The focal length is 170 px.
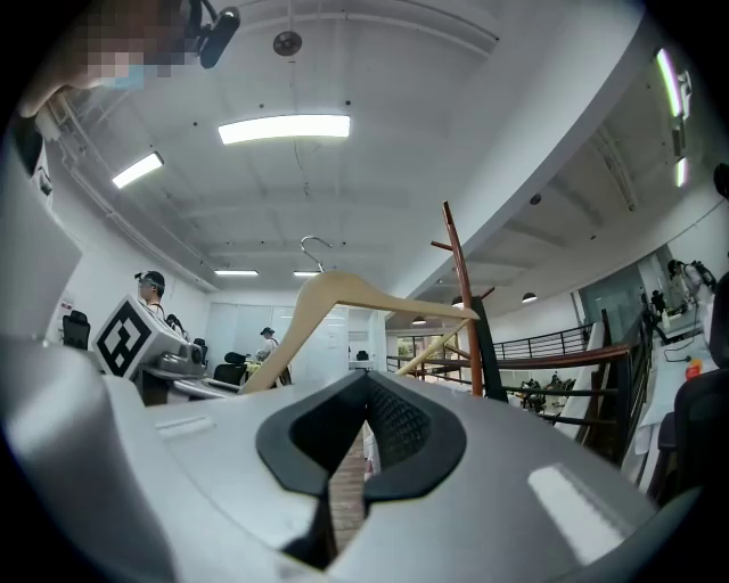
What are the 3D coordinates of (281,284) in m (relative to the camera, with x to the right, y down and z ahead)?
(-2.585, -0.119, 4.792)

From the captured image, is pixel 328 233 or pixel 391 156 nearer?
pixel 391 156

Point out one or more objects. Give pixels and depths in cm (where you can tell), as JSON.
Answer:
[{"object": "hanger", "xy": [343, 290]}, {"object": "coat rack", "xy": [460, 268], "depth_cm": 54.7}]

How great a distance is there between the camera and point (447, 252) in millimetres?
1935

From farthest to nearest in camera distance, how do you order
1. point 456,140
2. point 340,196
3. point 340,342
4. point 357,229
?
point 340,342
point 357,229
point 340,196
point 456,140

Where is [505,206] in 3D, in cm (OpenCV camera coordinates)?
(107.6, -64.4, 107.3)

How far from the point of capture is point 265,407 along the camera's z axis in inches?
1.97

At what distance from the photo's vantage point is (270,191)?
8.551 feet

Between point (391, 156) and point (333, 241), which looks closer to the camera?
point (391, 156)

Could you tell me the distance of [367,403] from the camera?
95mm

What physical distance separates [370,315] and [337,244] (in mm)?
2201

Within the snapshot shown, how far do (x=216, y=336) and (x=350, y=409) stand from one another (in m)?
5.916

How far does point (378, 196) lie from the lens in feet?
9.413

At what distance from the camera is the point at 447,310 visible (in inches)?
9.14

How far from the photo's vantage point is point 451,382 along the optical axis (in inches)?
70.58

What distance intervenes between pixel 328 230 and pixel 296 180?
4.417 feet

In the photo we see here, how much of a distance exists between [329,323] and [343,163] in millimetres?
3705

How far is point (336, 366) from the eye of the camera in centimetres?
415.0
